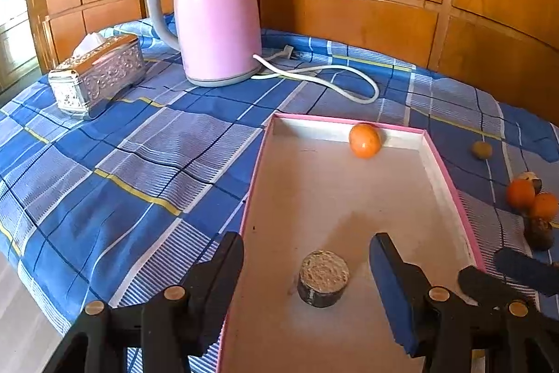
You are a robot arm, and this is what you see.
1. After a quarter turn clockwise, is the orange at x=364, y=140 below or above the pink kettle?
below
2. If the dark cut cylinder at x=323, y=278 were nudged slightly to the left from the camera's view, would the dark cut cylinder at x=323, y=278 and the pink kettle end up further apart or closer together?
closer together
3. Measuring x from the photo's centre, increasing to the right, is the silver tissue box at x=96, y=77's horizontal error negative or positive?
negative
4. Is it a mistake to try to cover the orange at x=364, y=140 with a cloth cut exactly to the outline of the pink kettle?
no
